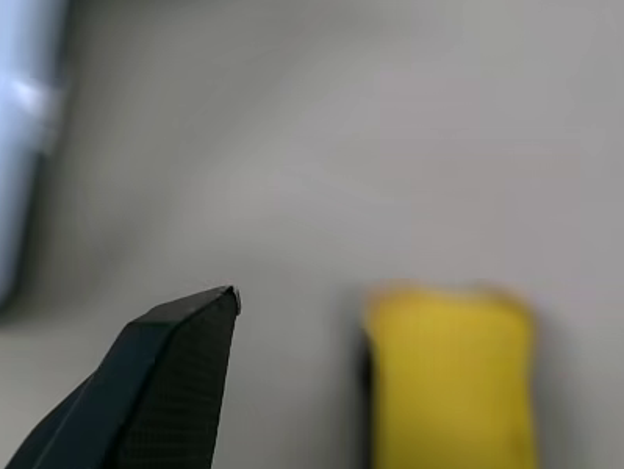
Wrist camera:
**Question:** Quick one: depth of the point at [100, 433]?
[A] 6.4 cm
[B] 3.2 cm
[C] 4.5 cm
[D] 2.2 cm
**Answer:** A

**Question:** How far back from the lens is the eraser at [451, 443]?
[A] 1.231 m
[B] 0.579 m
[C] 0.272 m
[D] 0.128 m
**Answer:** D

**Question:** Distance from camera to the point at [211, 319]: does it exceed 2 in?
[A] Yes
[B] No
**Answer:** A

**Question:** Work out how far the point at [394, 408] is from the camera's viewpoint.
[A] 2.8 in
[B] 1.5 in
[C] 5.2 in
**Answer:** C

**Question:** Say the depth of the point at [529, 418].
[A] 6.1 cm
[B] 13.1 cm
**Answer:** B

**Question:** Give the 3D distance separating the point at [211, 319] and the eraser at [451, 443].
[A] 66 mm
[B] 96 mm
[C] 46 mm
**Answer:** A

